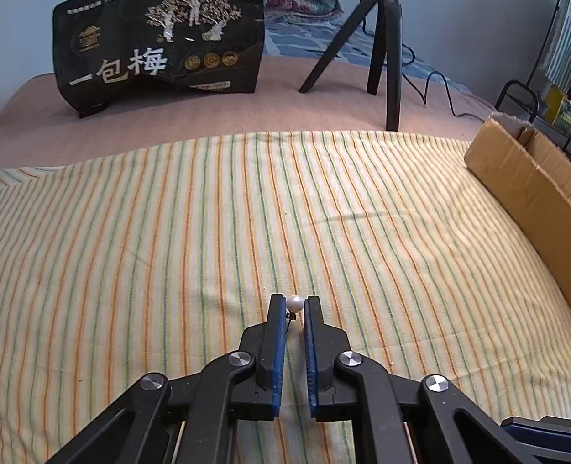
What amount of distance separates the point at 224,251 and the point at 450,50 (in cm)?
201.9

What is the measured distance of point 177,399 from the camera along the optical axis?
6.5cm

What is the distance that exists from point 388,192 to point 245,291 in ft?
0.422

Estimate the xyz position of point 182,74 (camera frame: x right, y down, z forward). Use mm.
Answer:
(-106, -160, 242)

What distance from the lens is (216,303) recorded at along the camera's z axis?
0.422 feet

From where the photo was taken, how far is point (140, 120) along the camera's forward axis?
0.232 meters

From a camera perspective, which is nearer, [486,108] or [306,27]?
[486,108]

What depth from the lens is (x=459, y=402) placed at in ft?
0.176

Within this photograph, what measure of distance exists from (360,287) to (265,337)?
0.072m

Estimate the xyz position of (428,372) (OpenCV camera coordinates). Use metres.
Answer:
(0.071, 0.070, 0.115)

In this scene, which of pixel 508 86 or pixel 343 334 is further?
pixel 508 86

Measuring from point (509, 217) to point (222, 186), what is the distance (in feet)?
0.841

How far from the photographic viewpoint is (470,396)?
0.346 feet

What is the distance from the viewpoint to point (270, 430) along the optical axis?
9.5 cm

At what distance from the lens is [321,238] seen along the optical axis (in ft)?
0.533

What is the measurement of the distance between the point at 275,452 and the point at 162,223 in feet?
0.437

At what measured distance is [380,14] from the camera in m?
0.238

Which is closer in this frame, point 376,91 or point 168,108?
point 168,108

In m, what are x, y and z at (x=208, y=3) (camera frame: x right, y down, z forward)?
(-0.080, -0.232, 0.210)

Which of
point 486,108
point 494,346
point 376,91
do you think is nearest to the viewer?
point 494,346

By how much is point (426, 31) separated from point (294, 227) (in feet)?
6.061

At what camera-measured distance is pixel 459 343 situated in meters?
0.126

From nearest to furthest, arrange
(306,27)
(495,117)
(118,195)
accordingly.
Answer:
(118,195) → (495,117) → (306,27)
